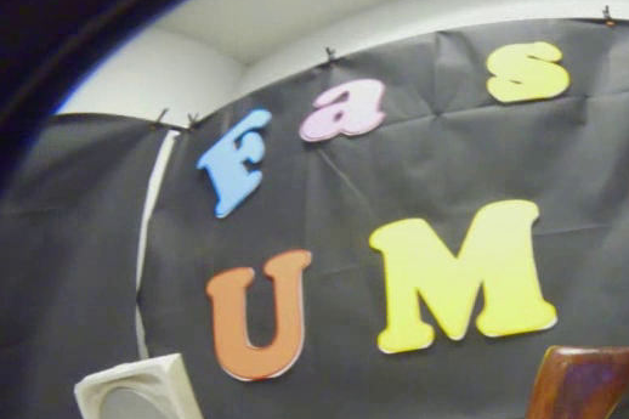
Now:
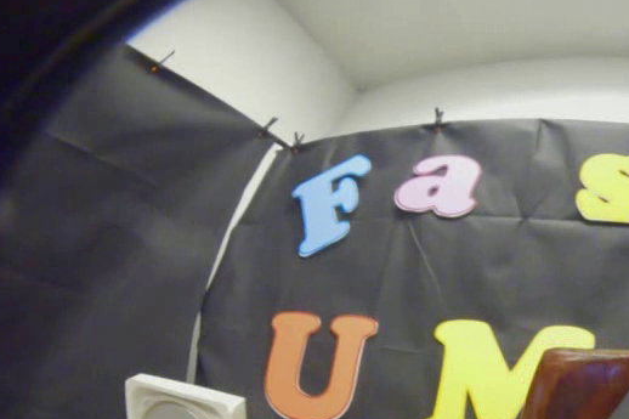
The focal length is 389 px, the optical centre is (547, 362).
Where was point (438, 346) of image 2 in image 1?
[377, 255]
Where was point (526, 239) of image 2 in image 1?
[443, 133]
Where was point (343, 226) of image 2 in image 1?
[254, 176]
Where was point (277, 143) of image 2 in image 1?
[172, 130]
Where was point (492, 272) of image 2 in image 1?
[415, 170]
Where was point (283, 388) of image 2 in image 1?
[234, 350]
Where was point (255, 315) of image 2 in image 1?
[190, 292]
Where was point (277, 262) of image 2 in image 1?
[198, 234]
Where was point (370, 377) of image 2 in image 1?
[316, 307]
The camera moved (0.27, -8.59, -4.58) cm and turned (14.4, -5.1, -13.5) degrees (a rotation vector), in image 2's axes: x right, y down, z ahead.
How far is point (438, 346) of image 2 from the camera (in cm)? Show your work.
In image 1: (377, 255)
Lens distortion: too large to triangulate
Estimated depth ≈ 84.3 cm
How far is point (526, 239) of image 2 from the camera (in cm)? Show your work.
In image 1: (443, 133)
Lens distortion: too large to triangulate
Estimated depth ≈ 90.7 cm
